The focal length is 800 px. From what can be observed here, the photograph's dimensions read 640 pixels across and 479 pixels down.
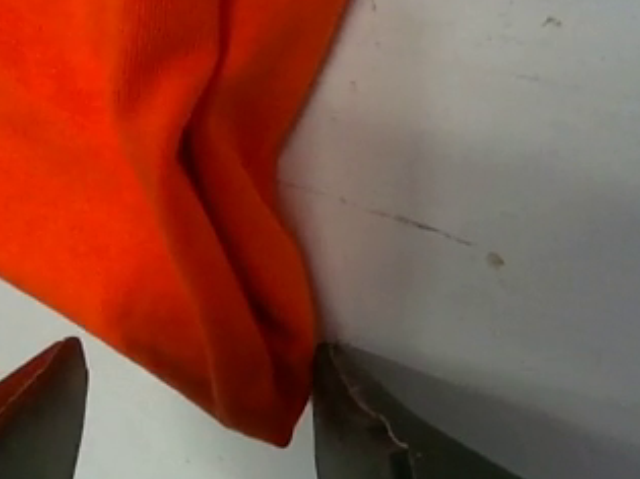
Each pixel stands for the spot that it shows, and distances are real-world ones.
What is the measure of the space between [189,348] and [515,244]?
2.41 inches

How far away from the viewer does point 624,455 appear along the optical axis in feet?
0.392

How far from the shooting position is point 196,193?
119 mm

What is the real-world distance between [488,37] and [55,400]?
3.21 inches

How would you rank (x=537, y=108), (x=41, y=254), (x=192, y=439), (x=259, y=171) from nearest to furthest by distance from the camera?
1. (x=537, y=108)
2. (x=259, y=171)
3. (x=41, y=254)
4. (x=192, y=439)

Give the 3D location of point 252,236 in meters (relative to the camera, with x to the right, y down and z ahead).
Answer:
(-0.011, 0.000, 0.128)

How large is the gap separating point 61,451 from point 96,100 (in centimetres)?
6.1

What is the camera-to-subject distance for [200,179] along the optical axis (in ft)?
0.394

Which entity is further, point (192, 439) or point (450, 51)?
point (192, 439)

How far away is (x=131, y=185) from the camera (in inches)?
5.61

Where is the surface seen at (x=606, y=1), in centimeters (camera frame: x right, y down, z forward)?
(3.3, -2.8, 9.7)

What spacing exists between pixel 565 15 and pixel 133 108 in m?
0.057

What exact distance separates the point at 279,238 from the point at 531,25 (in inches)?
1.99

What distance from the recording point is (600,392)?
11.8cm

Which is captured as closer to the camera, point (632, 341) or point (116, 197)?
point (632, 341)

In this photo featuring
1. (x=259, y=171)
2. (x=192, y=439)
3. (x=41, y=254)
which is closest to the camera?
(x=259, y=171)

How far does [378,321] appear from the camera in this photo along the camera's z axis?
13.8 cm

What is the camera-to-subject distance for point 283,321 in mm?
136

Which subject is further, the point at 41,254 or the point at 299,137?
the point at 41,254

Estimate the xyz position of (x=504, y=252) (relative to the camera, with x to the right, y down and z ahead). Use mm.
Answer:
(26, 2, 118)

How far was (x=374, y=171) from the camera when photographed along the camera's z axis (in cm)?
12.6

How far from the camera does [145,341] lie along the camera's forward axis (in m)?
0.151

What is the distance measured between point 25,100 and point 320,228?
62 millimetres
